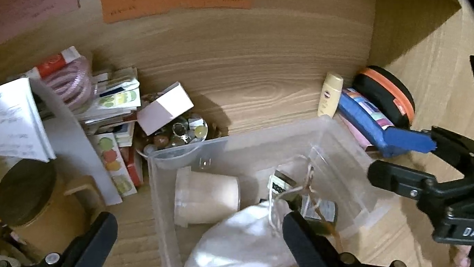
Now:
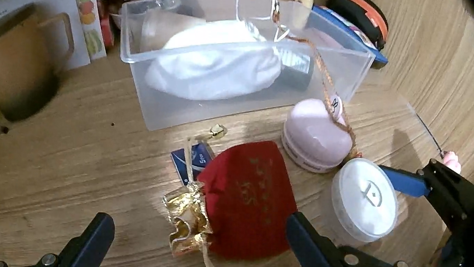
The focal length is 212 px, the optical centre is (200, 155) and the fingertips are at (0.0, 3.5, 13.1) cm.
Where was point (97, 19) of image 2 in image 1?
[123, 165]
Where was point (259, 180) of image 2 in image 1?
out of view
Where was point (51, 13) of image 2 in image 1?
[74, 170]
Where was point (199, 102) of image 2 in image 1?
out of view
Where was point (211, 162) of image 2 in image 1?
out of view
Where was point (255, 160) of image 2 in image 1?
out of view
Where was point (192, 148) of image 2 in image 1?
out of view
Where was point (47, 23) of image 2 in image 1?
[74, 191]
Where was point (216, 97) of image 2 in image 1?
out of view
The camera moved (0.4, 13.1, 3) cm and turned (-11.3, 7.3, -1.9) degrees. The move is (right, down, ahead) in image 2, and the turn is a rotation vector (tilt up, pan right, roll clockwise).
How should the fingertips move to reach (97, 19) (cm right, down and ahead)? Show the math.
Match in image 1: (123, 165)
Lens distortion: too large to triangulate
Depth ≈ 20.1 cm
Right of the camera ≈ -12.8 cm
Down from the camera ≈ -16.9 cm
From the fingertips = (right, down, depth) − fingertips = (-12.8, -16.9, 20.1) − (0.0, 3.5, 13.1) = (-12.8, -20.4, 7.0) cm
If I closed now, would that point be between the fingertips? no
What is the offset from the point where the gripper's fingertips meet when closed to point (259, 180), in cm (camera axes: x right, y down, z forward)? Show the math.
Match in image 1: out of view, so can't triangulate
Depth ≈ 12.1 cm
Right of the camera ≈ 3.5 cm
Down from the camera ≈ 1.5 cm
From the fingertips = (right, down, depth) − fingertips = (3.5, 1.5, 12.1) − (0.0, 3.5, 13.1) = (3.5, -2.0, -1.0) cm
If I closed now, would that point be between the fingertips? no
